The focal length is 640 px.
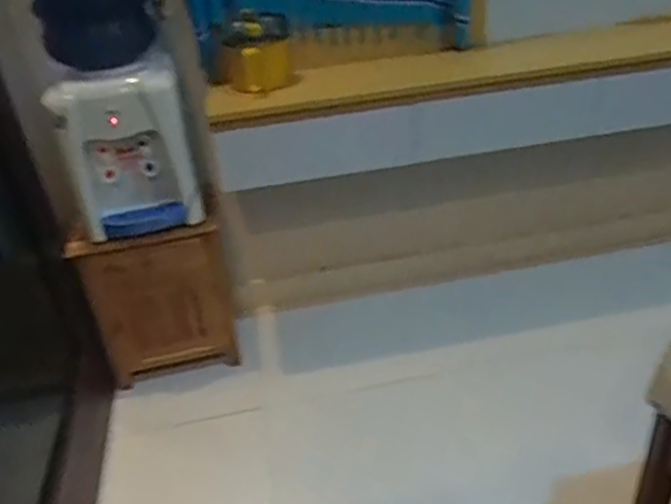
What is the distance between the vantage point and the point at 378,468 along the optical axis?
5.251 ft

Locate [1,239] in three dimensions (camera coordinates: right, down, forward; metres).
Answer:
(-0.834, -0.032, 1.589)

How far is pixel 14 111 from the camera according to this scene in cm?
145.0

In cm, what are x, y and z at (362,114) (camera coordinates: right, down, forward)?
(7.3, -38.1, 175.9)

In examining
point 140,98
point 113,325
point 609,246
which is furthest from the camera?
point 609,246

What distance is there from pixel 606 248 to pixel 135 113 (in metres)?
1.666

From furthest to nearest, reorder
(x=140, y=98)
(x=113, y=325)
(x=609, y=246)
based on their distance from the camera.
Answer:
(x=609, y=246)
(x=113, y=325)
(x=140, y=98)

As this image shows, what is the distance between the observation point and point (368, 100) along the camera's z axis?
70.22 inches

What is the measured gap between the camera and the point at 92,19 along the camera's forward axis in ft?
5.149

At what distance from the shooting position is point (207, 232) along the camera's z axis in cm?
172.1

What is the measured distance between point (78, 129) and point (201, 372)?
0.763 metres

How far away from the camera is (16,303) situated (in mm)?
1701

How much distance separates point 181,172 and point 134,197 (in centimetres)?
14.5

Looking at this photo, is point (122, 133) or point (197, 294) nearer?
point (122, 133)

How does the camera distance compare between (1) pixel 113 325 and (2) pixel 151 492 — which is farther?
(1) pixel 113 325

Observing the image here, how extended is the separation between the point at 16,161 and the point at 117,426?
71.1 centimetres

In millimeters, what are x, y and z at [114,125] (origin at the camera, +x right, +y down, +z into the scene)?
(-542, -310, 1565)

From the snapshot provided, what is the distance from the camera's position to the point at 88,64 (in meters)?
1.625

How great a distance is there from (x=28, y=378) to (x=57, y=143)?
2.359 ft

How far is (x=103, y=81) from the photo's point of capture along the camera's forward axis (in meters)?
1.616

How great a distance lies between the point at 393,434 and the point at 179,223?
0.788m

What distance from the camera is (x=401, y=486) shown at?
1.654 metres

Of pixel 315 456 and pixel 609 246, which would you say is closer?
pixel 315 456
